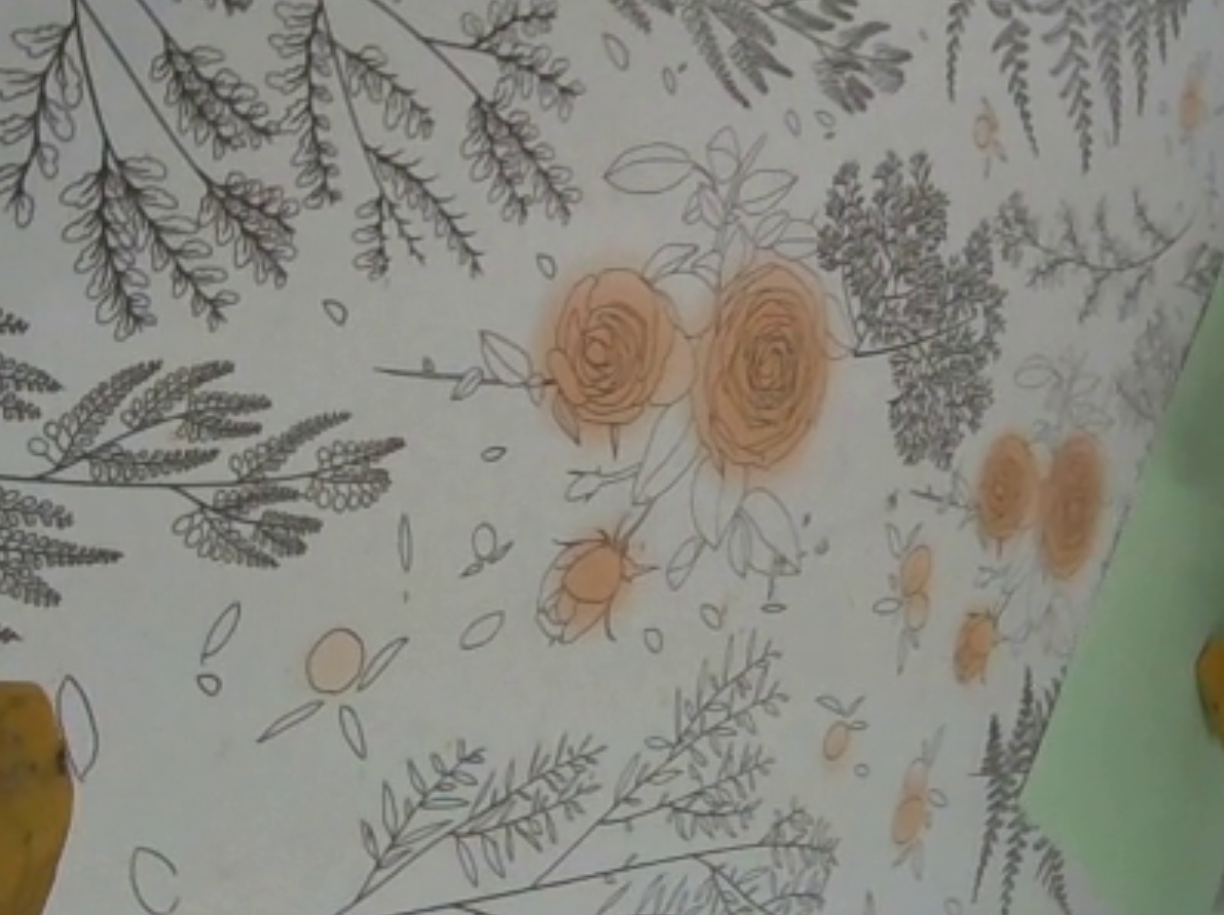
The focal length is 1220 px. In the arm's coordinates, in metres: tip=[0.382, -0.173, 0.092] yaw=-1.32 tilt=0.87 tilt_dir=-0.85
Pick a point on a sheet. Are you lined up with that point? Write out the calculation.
Sheet: pixel (1185, 623)
Where the gripper would land, going straight down: (178, 532)
Gap right in the image ≈ 0.344 m
Gap up in the image ≈ -0.111 m
Image right, in the arm's axes = (cos(yaw), sin(yaw)) = (cos(-1.32), sin(-1.32)) = (0.248, -0.969)
Image up, in the arm's axes = (-sin(yaw), cos(yaw)) = (0.969, 0.248)
Move = gap right * image right + gap up * image up = 0.344 * (0.248, -0.969) + (-0.111) * (0.969, 0.248) = (-0.022, -0.361) m
New position = tip + move = (0.382, -0.173) + (-0.022, -0.361) = (0.360, -0.534) m
Distance to move = sqrt((-0.022)^2 + (-0.361)^2) = 0.362 m
Lined up (within 0.02 m)? 0.362 >= 0.02, so no
